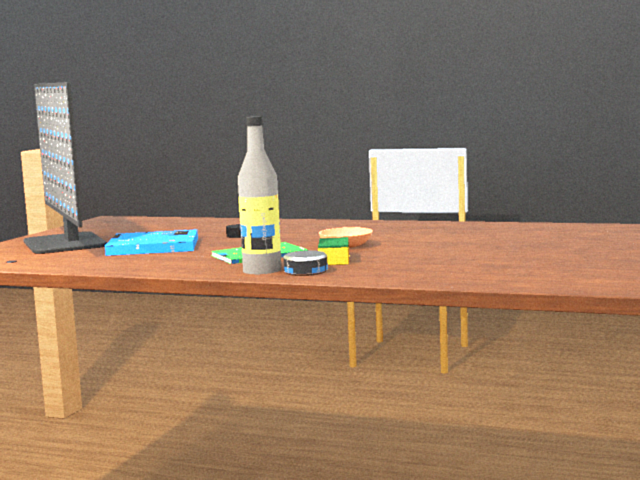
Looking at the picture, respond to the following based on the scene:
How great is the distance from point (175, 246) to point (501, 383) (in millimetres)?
1906

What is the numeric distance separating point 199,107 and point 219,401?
2067 millimetres

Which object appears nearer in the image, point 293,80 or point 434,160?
point 434,160

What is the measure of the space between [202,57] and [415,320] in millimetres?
1786

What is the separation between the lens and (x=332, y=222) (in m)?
2.52

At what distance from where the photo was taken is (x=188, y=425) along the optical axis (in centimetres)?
340.7

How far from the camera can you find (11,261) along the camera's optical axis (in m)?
2.15

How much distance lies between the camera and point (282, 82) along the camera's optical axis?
504.0 centimetres

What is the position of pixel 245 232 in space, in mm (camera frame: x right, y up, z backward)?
(-144, 14, -1898)

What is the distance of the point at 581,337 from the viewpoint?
14.062ft

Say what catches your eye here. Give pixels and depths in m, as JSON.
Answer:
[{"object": "box", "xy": [152, 242], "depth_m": 2.186}, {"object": "bottle", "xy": [259, 206], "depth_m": 1.879}]

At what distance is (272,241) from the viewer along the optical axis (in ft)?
6.23

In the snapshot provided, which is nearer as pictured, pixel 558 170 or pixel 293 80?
pixel 558 170

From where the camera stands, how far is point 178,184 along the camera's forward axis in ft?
17.55

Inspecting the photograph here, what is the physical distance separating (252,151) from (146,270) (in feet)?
1.11

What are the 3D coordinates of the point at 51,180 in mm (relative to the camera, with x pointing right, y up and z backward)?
(-661, 146, -2417)

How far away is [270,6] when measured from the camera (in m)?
4.99

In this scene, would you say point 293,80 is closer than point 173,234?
No
